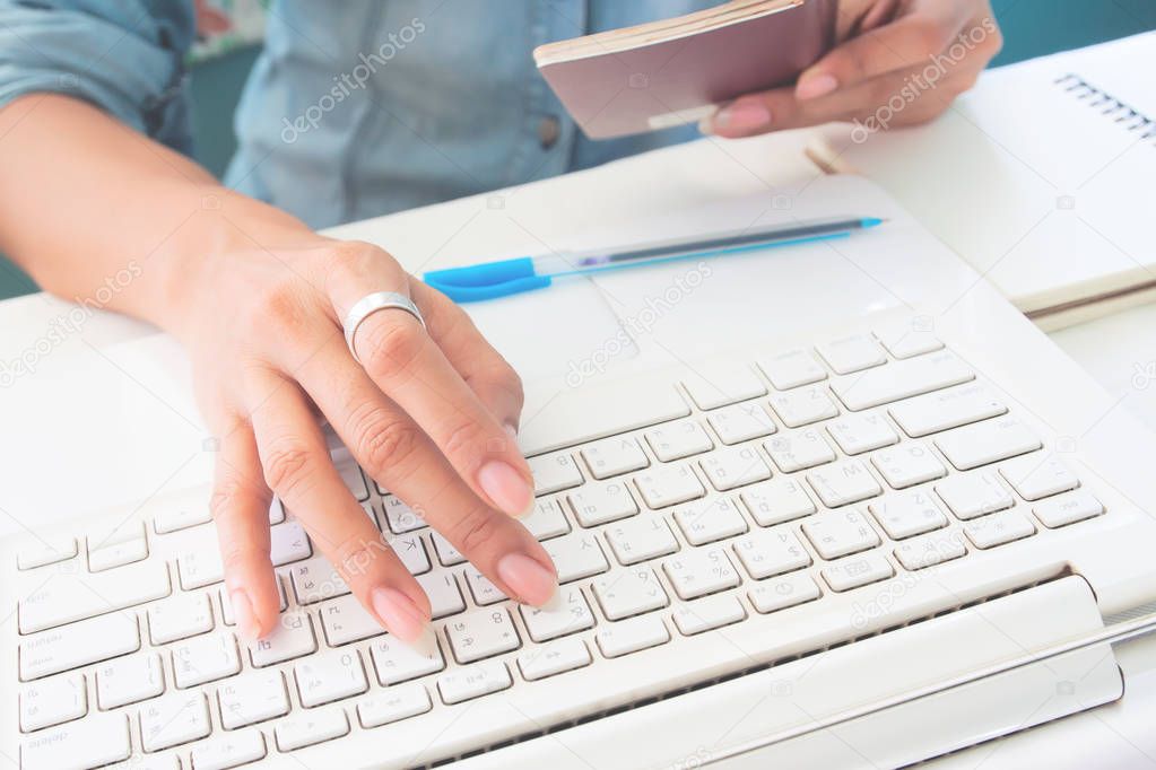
| the silver ring at x=372, y=308 width | 19 mm. |
| the keyboard key at x=92, y=595 len | 39 mm. |
| true length of the blue pen at x=623, y=259 | 142 mm. |
| Distance (the silver ring at x=372, y=308, the blue pen at x=623, y=259) | 101 mm. |
| the blue pen at x=623, y=259 depth value | 481 mm. |
